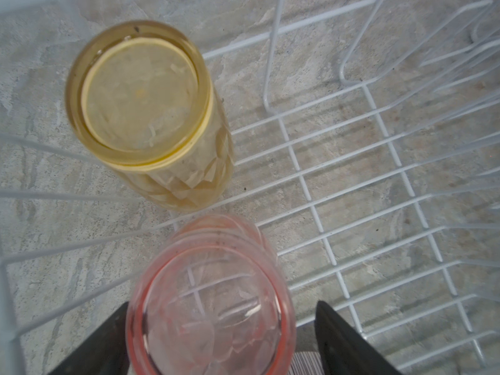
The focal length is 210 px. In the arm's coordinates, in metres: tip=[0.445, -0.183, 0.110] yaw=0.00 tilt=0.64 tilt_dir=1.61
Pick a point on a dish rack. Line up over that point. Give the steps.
Dish rack: pixel (453, 65)
Spot straight below the gripper: (226, 272)
Gap right in the image ≈ 0.231 m
Gap up in the image ≈ 0.188 m
Image right, in the arm's axes = (cos(yaw), sin(yaw)) = (cos(0.00), sin(0.00)) = (1.000, 0.000)
Image up, in the arm's axes = (-sin(yaw), cos(yaw)) = (0.000, 1.000)
Move = gap right × image right + gap up × image up = 0.231 × (1.000, 0.000) + 0.188 × (0.000, 1.000) = (0.231, 0.188) m
Target = tip + move = (0.445, -0.183) + (0.231, 0.188) = (0.676, 0.005) m
Distance to move = √(0.231² + 0.188²) = 0.298 m
Already lined up (within 0.02 m)? 0.298 ≥ 0.02, so no
